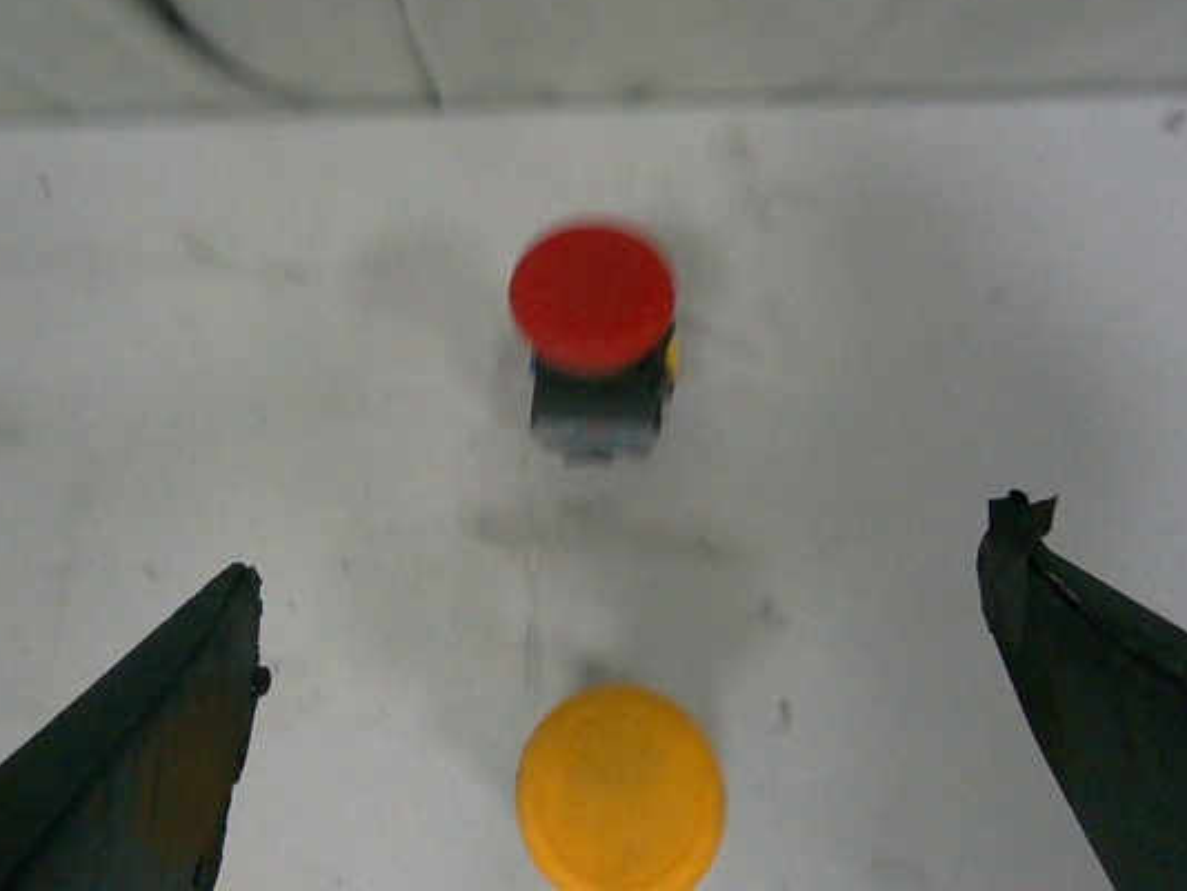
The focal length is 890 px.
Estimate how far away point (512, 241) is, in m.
0.299
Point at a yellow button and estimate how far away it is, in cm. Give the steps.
Pixel: (616, 781)
Edges: (519, 787), (721, 787)
Apparent span = 721 - 519 = 202 px
Actual span ≈ 3.6 cm
Distance from the camera = focal length * actual span / apparent span = 890 * 3.6 / 202 = 15.9 cm
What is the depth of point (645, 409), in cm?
23.5
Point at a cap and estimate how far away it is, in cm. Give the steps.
Pixel: (592, 289)
Edges: (527, 339), (662, 253)
Apparent span = sqrt((662 - 527)^2 + (339 - 253)^2) = 160 px
Actual span ≈ 3.7 cm
Distance from the camera = focal length * actual span / apparent span = 890 * 3.7 / 160 = 20.6 cm
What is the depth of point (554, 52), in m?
0.288
